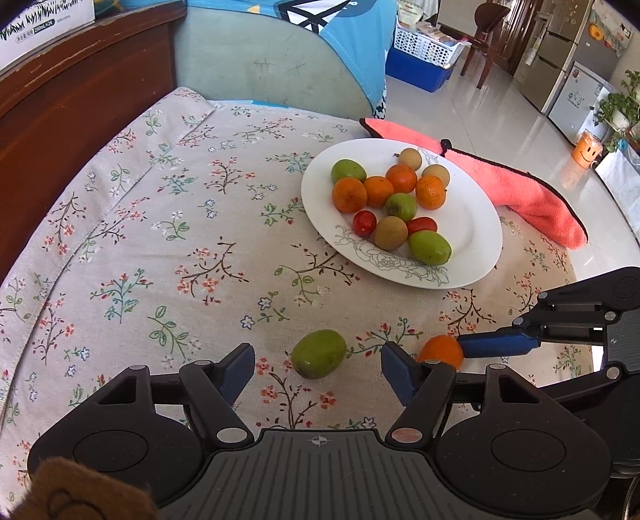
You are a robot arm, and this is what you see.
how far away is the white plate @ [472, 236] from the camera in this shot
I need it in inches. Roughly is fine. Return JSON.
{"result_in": 10}
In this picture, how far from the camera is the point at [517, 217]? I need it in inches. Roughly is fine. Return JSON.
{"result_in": 13}
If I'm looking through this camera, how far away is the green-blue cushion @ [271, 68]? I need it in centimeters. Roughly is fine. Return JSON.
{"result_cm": 35}
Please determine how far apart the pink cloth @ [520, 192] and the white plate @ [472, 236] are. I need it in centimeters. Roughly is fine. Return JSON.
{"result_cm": 11}
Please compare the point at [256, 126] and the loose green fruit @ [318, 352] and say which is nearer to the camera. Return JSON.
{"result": "loose green fruit @ [318, 352]"}
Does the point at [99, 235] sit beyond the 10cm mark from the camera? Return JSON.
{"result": true}
